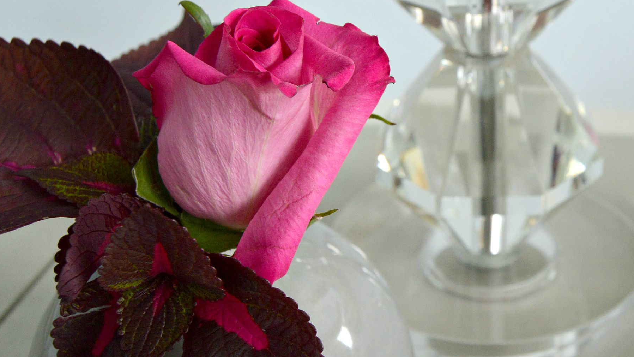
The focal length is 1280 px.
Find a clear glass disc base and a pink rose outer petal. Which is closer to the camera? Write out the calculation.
Clear glass disc base: pixel (515, 298), depth ≈ 49.2 cm
Pink rose outer petal: pixel (319, 152), depth ≈ 32.3 cm
Compare the depths: 32.3 < 49.2
Answer: pink rose outer petal
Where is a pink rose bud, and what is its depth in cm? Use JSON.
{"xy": [261, 121], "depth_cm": 31.7}
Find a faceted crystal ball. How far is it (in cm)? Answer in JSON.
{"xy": [460, 148], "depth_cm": 47.1}
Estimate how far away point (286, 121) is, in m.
0.32
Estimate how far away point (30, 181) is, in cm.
34.7
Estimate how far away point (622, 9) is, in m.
0.64
